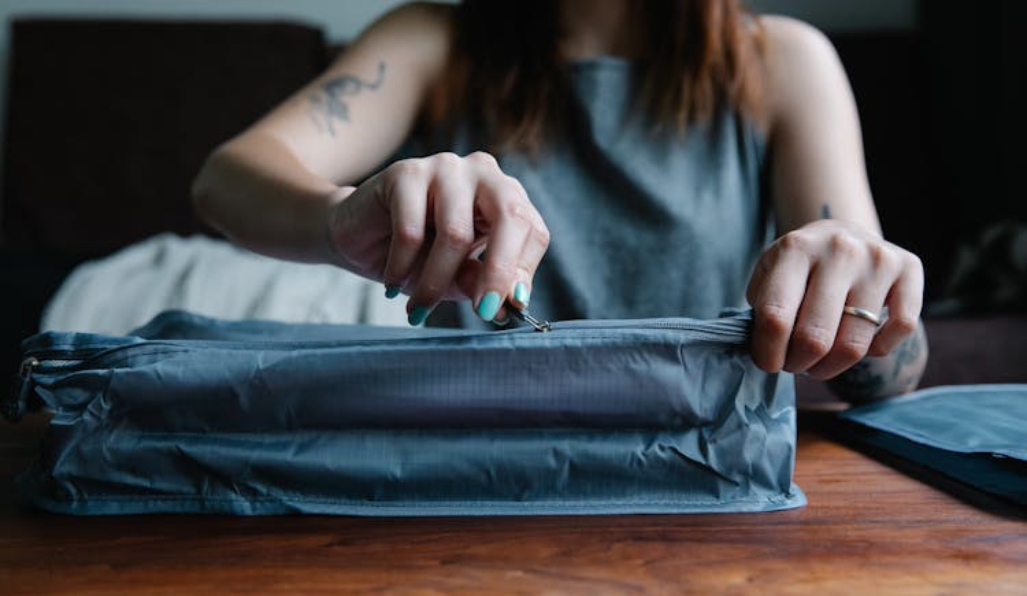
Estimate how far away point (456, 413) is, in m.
0.379
